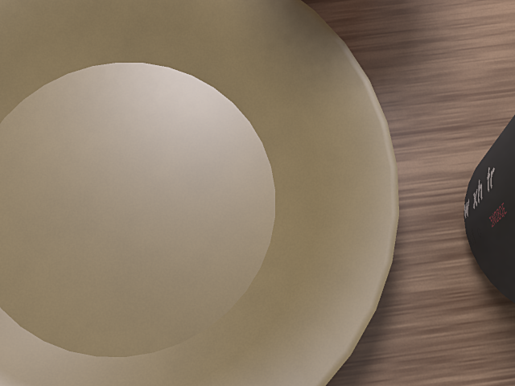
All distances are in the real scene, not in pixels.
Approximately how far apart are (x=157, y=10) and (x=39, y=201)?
0.092 metres

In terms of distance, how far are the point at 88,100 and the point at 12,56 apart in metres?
0.036

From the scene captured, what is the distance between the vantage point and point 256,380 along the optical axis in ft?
1.006

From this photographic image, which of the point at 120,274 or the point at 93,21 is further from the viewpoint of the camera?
the point at 93,21

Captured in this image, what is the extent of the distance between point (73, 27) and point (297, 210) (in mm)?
120

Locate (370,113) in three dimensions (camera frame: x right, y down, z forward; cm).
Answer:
(4.3, -3.0, 33.1)

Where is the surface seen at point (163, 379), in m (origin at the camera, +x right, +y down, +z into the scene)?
(-0.034, 0.068, 0.314)

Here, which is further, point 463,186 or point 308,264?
point 463,186

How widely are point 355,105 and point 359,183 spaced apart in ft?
0.102

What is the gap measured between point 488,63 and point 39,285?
0.205 meters

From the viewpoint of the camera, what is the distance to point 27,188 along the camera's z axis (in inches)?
13.42

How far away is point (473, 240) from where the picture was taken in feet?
1.071

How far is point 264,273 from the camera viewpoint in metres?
0.330

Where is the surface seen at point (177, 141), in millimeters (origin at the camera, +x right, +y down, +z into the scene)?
(-32, -21, 347)

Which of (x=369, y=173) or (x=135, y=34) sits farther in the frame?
(x=135, y=34)

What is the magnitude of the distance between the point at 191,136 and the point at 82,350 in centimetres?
9.4

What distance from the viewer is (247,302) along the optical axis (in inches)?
12.84

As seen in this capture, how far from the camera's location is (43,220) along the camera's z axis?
0.337m

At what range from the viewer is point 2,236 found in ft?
1.098

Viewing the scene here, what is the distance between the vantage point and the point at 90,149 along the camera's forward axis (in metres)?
0.346

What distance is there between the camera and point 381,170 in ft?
1.066
